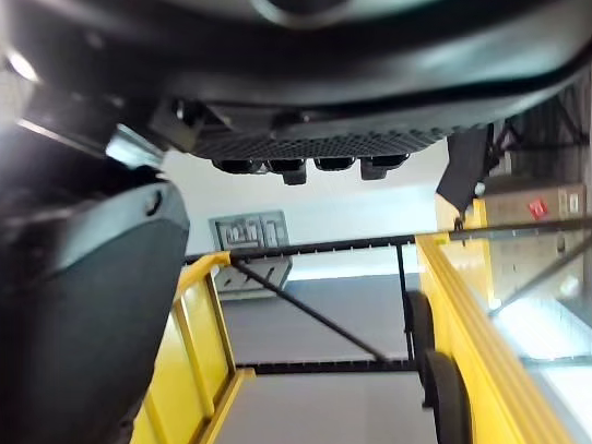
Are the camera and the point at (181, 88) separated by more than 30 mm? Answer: Yes
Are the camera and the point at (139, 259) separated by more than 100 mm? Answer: No
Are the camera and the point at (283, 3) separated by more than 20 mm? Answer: Yes
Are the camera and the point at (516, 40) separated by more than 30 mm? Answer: Yes
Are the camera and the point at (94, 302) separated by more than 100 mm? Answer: No
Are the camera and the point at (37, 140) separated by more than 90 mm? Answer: No
